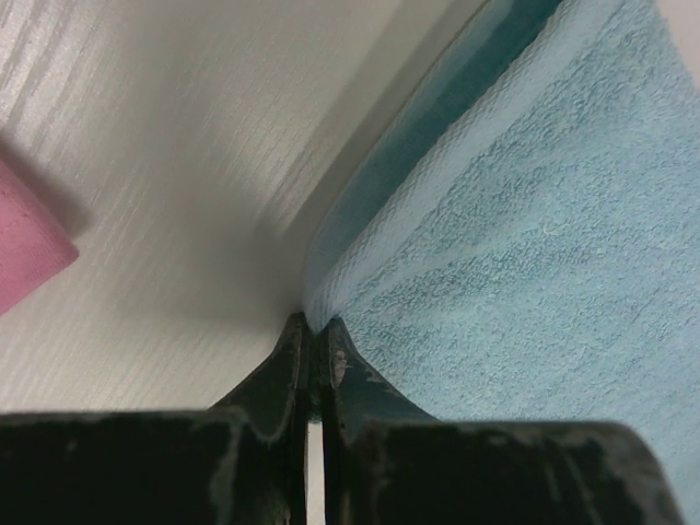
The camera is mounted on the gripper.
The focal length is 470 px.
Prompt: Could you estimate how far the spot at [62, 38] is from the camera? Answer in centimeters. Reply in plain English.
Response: The estimated depth of the spot at [62, 38] from the camera is 9.2 cm.

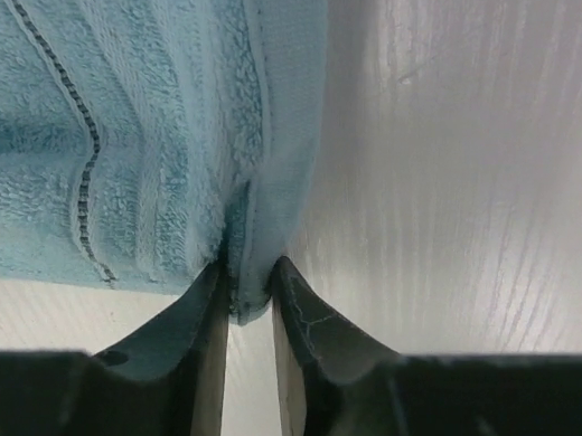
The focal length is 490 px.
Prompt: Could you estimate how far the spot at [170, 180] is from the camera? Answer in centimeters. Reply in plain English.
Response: The estimated depth of the spot at [170, 180] from the camera is 12.5 cm.

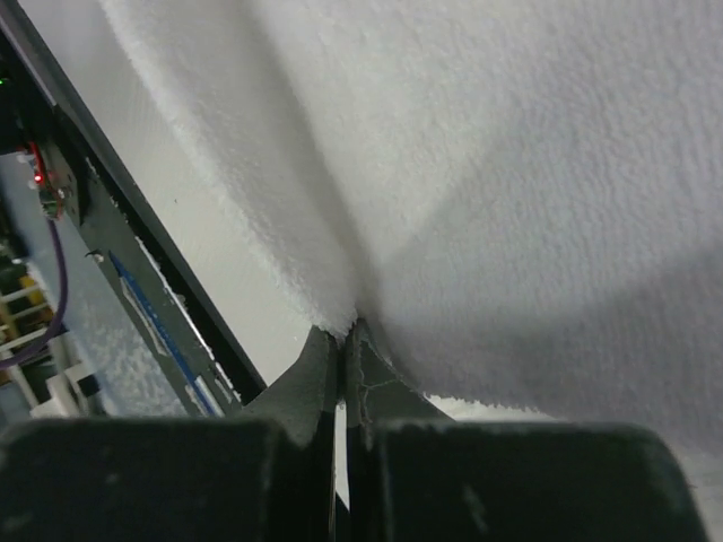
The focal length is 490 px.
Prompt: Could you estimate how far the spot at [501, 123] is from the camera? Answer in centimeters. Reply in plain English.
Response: The estimated depth of the spot at [501, 123] from the camera is 10.1 cm.

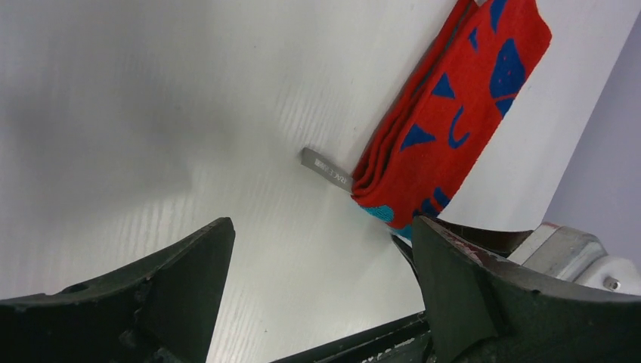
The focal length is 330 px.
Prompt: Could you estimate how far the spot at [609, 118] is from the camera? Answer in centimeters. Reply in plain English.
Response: The estimated depth of the spot at [609, 118] from the camera is 66.0 cm.

